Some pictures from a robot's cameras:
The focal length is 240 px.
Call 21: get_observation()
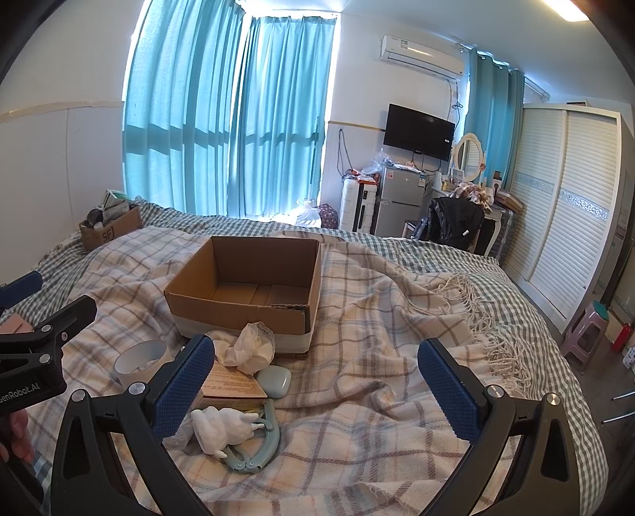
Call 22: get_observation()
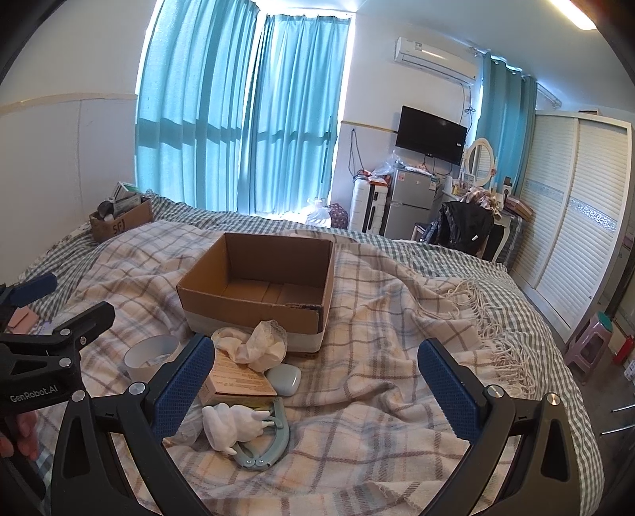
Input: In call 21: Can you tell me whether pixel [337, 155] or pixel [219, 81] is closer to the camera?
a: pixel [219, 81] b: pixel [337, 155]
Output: a: pixel [219, 81]
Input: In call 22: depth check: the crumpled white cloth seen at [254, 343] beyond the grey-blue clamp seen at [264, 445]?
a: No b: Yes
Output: b: Yes
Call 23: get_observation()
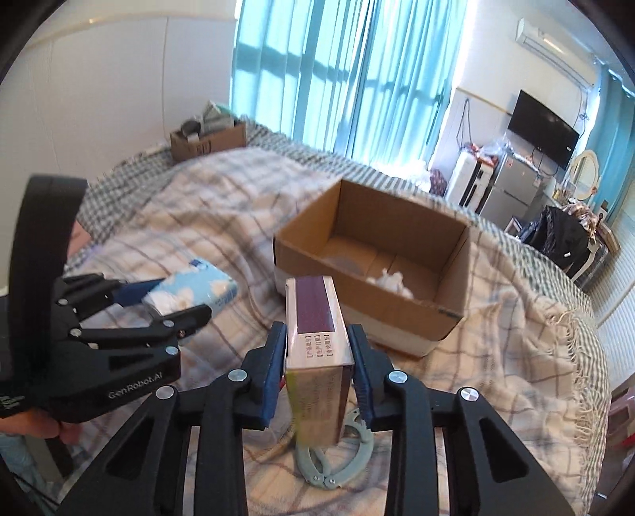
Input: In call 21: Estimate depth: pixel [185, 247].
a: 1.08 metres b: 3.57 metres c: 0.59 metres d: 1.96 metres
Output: c: 0.59 metres
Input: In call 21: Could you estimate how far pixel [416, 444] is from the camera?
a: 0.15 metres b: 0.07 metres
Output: a: 0.15 metres
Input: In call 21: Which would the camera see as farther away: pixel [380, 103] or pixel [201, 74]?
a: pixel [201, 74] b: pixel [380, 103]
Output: b: pixel [380, 103]
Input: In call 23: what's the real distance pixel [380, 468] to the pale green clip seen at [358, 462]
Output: 0.02 metres
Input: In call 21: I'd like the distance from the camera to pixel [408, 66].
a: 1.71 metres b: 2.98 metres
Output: a: 1.71 metres
